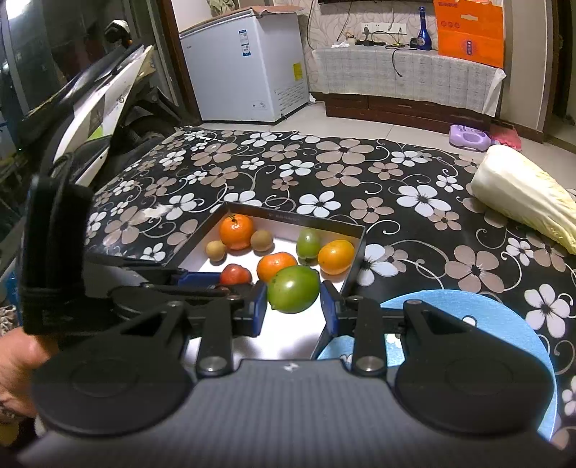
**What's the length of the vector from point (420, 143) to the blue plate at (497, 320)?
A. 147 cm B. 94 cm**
A.

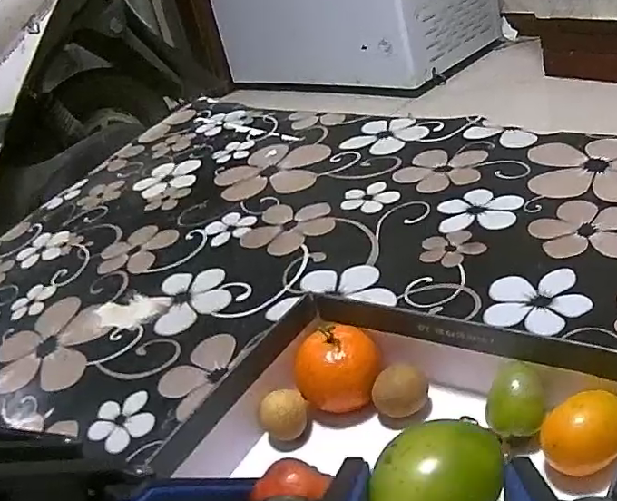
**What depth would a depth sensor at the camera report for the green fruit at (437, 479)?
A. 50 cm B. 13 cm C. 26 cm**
B.

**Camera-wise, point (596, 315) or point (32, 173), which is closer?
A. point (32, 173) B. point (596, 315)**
B.

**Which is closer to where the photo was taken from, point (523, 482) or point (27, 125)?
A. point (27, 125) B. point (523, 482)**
B.

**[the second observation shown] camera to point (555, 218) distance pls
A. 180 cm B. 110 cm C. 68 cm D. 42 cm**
D.

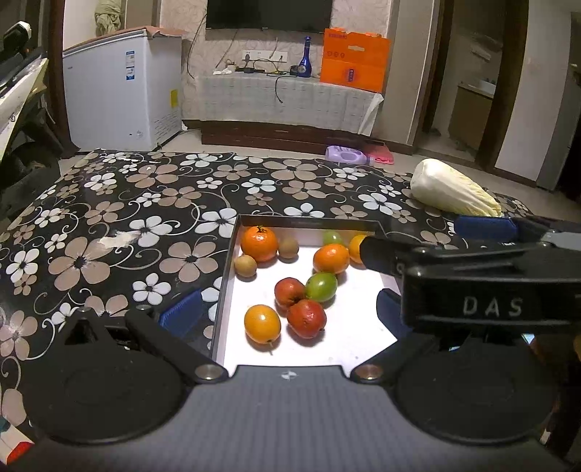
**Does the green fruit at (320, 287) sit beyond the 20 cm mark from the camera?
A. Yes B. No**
A.

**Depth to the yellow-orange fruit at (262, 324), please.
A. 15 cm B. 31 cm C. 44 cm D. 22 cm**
D.

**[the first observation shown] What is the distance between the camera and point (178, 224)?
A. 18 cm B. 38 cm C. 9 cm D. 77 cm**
B.

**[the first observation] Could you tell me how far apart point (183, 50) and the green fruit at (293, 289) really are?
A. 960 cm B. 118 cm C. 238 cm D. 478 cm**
C.

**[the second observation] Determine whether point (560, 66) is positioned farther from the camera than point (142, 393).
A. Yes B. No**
A.

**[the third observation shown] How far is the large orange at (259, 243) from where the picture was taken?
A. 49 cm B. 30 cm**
B.

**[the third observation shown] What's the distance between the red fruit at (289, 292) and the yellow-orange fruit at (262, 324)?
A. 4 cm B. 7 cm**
A.

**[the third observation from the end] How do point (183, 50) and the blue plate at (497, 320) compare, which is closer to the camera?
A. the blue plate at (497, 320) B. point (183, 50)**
A.

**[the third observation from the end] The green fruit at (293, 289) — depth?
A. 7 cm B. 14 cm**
B.

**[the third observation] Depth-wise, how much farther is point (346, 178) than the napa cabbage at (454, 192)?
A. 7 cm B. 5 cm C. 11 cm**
C.

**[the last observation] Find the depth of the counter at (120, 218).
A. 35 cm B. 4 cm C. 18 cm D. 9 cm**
A.

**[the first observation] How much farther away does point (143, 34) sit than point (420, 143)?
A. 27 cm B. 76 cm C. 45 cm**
A.

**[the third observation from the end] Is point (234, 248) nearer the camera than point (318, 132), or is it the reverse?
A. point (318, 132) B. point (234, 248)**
B.

